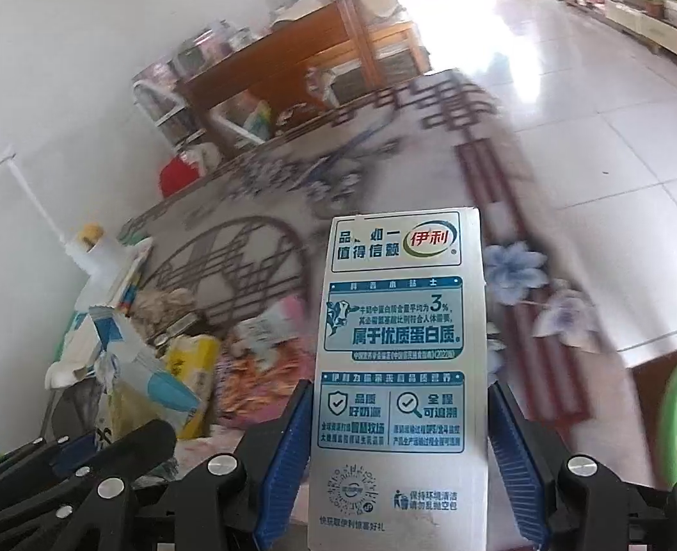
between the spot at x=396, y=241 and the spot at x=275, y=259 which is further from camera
the spot at x=275, y=259
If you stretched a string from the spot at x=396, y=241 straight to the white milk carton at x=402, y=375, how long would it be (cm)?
about 4.2 centimeters
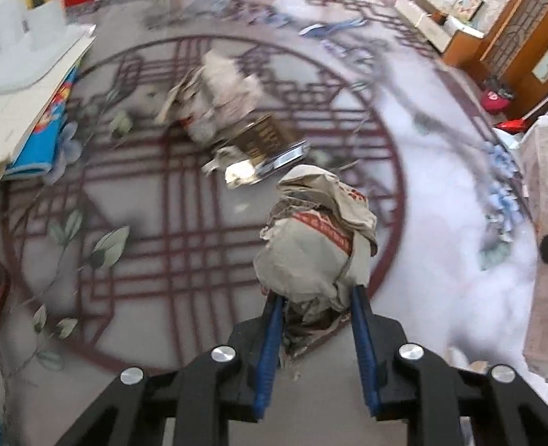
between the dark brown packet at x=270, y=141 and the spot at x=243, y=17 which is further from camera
the spot at x=243, y=17
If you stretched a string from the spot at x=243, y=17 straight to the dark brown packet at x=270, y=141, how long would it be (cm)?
about 31.3 centimeters
